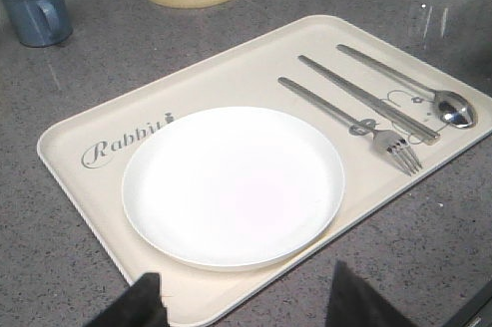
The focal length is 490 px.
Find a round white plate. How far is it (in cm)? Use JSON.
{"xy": [233, 187], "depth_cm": 41.3}
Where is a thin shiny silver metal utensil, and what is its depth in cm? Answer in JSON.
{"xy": [405, 122], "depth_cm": 46.1}
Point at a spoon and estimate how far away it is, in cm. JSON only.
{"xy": [452, 107], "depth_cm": 46.9}
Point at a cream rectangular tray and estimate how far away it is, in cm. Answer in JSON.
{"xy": [86, 150], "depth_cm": 45.9}
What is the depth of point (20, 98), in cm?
52.4
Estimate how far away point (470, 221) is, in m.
0.38
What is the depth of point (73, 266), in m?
0.37
